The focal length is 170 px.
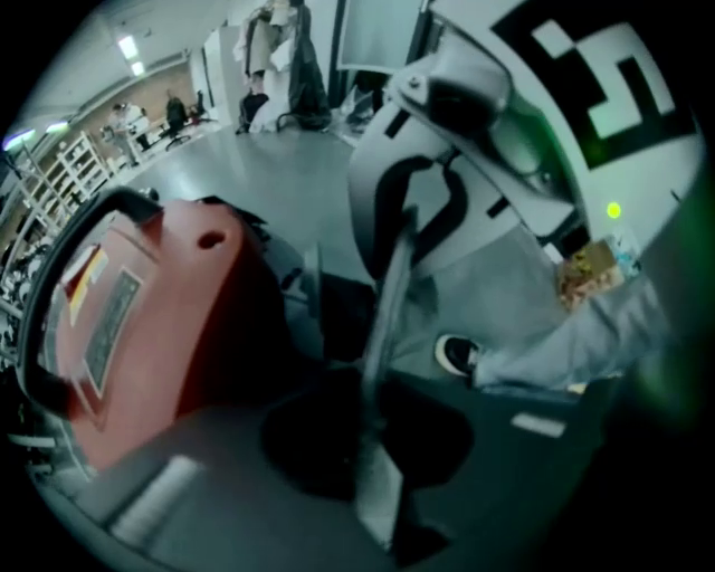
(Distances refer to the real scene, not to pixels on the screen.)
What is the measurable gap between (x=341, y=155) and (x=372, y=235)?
1117 millimetres

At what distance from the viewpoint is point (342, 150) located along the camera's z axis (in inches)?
36.82

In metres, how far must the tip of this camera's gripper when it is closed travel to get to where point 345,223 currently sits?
0.593

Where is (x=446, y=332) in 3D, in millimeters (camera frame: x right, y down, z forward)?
(247, 130, 439)

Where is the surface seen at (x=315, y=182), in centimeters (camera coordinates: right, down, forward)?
(-21.1, -50.6, 73.2)

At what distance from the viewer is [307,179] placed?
74.2cm

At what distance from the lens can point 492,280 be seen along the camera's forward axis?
55.2cm

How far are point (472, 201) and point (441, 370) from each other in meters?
0.453

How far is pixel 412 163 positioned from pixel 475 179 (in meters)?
0.031

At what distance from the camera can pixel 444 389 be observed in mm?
68

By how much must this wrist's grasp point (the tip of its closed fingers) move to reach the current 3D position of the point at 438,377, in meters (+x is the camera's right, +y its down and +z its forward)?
(0.202, 0.187, 0.282)

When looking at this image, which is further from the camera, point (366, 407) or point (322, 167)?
point (322, 167)

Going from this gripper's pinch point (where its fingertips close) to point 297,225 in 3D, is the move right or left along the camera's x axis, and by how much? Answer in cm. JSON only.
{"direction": "left", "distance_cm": 24.0}

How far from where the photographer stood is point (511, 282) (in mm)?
576

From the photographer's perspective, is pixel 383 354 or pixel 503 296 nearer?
pixel 383 354

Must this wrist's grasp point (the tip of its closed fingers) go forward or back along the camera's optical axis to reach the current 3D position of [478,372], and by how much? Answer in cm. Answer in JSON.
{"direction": "forward", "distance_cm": 24.6}

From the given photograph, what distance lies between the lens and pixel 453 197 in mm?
83

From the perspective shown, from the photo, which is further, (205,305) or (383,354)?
(383,354)

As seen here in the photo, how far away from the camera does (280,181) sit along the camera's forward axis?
719 mm

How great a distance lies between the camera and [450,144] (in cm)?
5.7

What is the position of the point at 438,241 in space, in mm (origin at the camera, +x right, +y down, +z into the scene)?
(47, -27, 94)

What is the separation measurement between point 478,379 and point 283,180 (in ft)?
3.625

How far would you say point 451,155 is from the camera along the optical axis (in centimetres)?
6.2

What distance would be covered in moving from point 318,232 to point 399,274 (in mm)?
555

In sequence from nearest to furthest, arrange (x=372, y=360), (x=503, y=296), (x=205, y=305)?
(x=205, y=305), (x=372, y=360), (x=503, y=296)

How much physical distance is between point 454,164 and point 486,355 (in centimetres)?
48.1

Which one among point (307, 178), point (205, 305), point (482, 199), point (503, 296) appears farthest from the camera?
point (307, 178)
